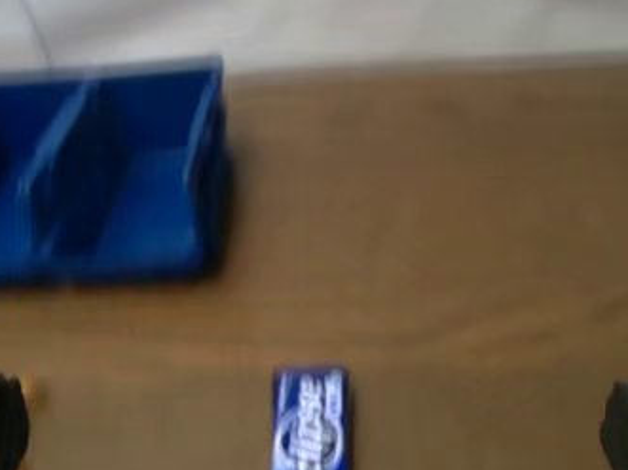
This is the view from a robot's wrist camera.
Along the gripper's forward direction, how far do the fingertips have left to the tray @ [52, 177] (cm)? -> 22.3 centimeters
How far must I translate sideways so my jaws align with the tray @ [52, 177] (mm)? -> left by 172 millimeters
